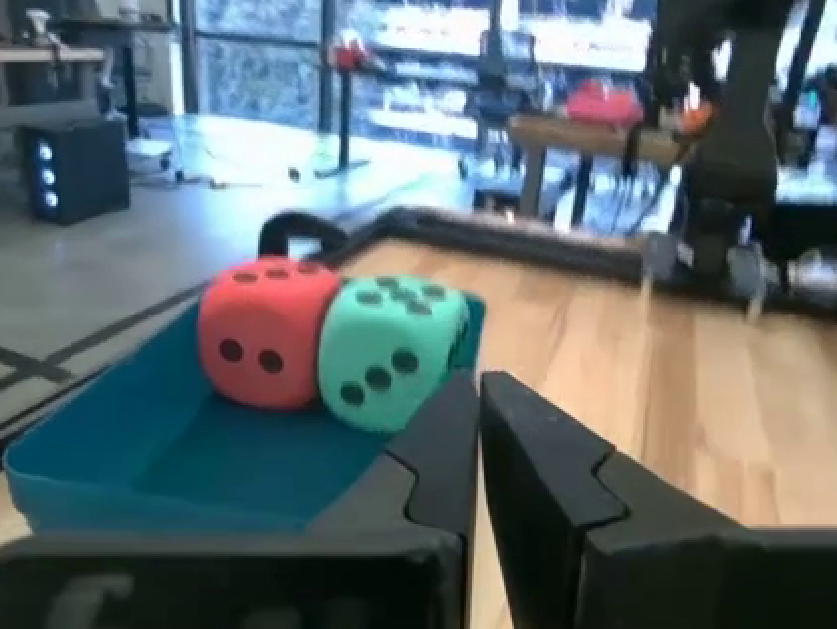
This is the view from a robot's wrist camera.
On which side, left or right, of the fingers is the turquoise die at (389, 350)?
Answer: Left.
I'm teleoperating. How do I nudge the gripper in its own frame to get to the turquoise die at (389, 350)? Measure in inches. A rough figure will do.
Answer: Left 1 inch, down 4 inches, forward 10 inches.
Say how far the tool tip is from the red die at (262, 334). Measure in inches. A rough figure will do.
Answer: Approximately 12 inches.
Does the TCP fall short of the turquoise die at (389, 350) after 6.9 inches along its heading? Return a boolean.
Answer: True
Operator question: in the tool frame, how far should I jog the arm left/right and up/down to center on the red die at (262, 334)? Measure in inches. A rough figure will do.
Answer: Shift 4 inches to the left and 4 inches down.
